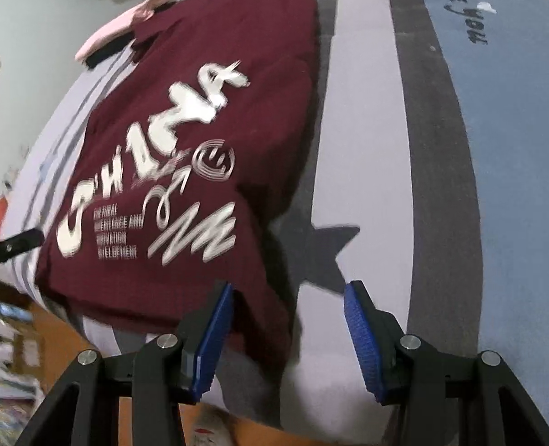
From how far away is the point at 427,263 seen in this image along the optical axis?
13.0 centimetres

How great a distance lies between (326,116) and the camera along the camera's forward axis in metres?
0.190

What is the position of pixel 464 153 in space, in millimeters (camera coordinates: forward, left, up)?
(140, -116, 42)

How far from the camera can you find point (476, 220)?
0.412ft

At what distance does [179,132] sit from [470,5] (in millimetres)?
331

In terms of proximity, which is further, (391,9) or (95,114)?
(95,114)

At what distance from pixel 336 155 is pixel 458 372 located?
0.475 ft

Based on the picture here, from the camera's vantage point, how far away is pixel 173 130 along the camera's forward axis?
8.07 inches

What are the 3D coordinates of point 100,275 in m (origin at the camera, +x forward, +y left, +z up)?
(0.169, 0.123, -0.038)

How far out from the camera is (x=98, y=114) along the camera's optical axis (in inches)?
10.85

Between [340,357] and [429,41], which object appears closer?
[340,357]

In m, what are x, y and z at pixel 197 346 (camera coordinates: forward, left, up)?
(0.076, 0.023, -0.037)

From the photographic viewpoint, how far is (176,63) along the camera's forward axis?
0.911 ft

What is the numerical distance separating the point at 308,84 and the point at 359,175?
3.15 inches

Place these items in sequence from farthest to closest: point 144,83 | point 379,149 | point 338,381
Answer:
point 144,83, point 379,149, point 338,381

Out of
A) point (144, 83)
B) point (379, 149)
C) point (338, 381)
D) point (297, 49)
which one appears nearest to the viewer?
point (338, 381)

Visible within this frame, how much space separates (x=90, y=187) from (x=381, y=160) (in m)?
0.253

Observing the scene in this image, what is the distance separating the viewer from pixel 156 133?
8.30 inches

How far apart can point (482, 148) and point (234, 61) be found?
0.214 m

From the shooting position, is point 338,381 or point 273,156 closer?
point 338,381

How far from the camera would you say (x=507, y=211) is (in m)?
0.118

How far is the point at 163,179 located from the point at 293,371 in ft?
0.428

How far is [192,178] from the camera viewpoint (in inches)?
5.86
